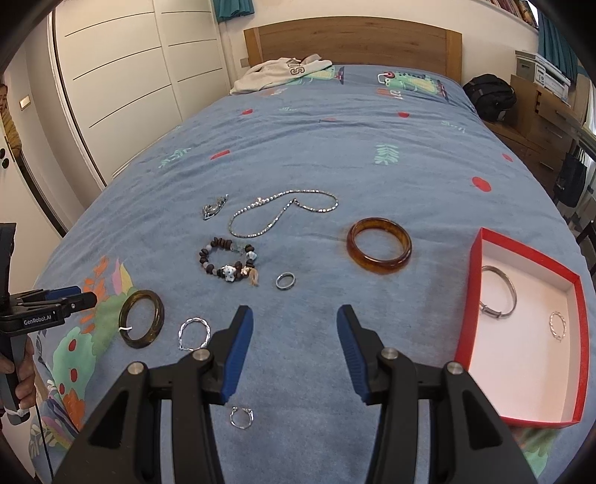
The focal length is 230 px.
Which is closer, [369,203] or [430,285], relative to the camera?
[430,285]

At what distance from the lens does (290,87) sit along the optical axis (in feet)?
3.126

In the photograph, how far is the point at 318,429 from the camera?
13.8cm

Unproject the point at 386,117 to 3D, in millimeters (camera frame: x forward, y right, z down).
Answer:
(543, 267, -388)

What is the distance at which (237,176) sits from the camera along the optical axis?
38.4 centimetres

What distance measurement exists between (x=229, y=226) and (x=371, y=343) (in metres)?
0.256

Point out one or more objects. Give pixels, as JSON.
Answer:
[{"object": "amber bangle", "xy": [379, 245]}, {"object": "red box", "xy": [570, 357]}, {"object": "silver ring", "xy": [285, 280]}, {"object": "beaded bracelet", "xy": [228, 261]}, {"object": "small twisted ring", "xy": [557, 325]}, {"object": "wooden headboard", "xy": [354, 37]}]

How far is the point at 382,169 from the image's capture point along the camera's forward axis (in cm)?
35.2

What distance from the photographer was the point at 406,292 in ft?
0.665

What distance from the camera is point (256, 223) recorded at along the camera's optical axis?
29.4cm

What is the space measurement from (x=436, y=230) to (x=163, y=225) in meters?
0.404

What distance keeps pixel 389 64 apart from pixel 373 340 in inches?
66.40

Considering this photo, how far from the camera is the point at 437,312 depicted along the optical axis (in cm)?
18.4

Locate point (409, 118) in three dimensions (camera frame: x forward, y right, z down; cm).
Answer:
(53.7, 34.4, -39.7)

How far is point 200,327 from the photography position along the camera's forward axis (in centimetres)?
21.5

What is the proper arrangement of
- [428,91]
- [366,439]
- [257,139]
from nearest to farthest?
[366,439]
[257,139]
[428,91]

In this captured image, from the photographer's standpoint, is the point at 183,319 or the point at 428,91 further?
the point at 428,91

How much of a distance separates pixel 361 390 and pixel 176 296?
23.8cm
